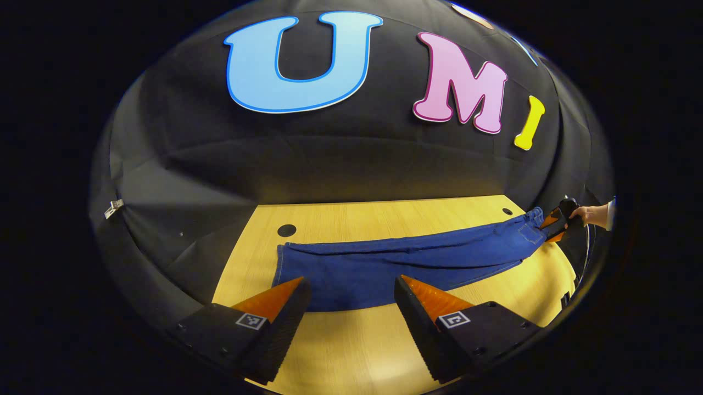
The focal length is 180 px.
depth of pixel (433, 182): 21 in
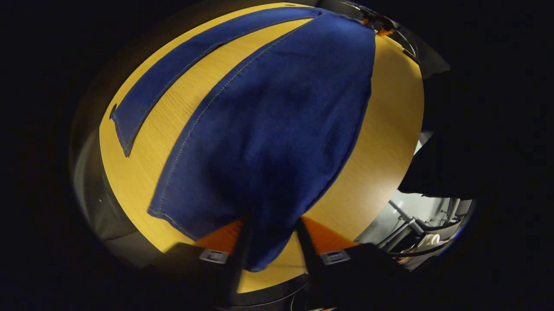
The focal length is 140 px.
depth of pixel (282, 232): 5 in
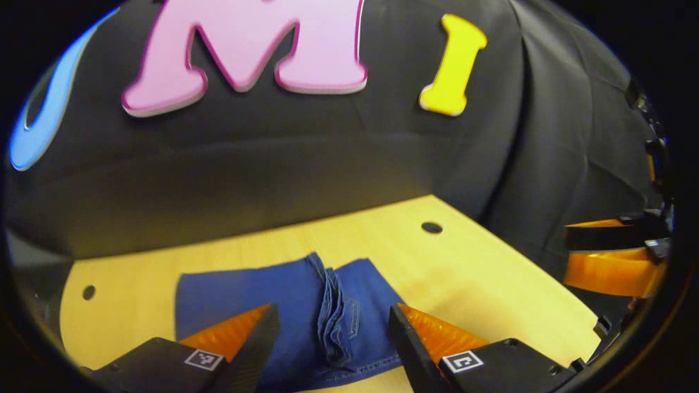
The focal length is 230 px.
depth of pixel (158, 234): 13 in
